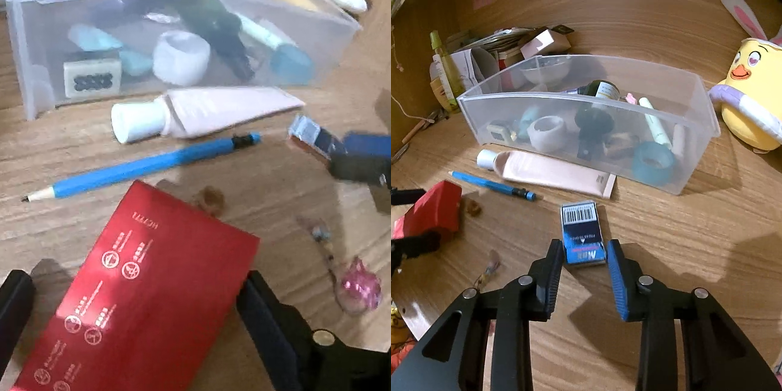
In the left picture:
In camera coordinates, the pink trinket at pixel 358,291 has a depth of 0.15 metres.
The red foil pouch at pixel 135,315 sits 0.10 metres from the camera.
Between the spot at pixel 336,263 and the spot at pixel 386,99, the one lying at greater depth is the spot at pixel 386,99.
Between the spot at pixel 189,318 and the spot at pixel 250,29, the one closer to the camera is the spot at pixel 189,318.
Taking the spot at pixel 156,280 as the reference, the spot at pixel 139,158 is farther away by 0.06 metres.
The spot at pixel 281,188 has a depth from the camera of 0.18 metres.
